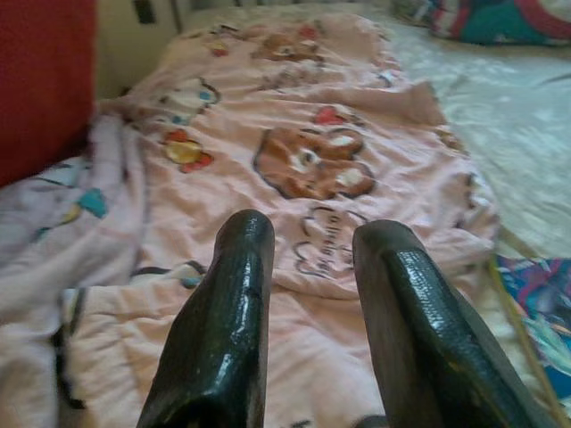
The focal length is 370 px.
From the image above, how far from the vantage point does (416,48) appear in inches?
39.48

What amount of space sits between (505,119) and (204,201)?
0.633m

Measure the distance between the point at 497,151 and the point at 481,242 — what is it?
301 millimetres

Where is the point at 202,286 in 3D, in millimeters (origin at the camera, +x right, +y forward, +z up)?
(-17, 70, -14)

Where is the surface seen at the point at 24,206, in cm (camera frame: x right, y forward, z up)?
(-32.3, 44.1, 1.1)

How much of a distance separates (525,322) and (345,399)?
232mm

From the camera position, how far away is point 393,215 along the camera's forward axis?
1.674 ft

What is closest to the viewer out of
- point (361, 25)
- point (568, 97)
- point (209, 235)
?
point (209, 235)

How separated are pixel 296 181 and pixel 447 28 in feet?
2.587

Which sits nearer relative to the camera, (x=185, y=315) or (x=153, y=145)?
(x=185, y=315)

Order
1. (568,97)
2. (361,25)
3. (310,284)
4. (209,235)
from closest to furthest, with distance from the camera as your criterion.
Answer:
(310,284)
(209,235)
(568,97)
(361,25)

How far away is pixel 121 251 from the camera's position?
0.430 metres

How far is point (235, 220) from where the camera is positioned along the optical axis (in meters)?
0.098

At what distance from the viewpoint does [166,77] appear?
812 millimetres

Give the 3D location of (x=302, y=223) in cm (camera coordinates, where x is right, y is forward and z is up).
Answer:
(2.2, 50.2, -1.2)

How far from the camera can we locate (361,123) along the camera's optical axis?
688mm

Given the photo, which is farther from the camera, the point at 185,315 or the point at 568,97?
the point at 568,97

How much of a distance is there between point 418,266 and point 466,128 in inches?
29.23

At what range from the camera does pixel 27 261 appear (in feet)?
1.167

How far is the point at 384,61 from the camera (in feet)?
2.881

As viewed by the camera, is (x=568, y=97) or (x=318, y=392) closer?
(x=318, y=392)

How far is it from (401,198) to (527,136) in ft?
1.169

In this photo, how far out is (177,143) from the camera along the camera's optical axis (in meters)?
0.637
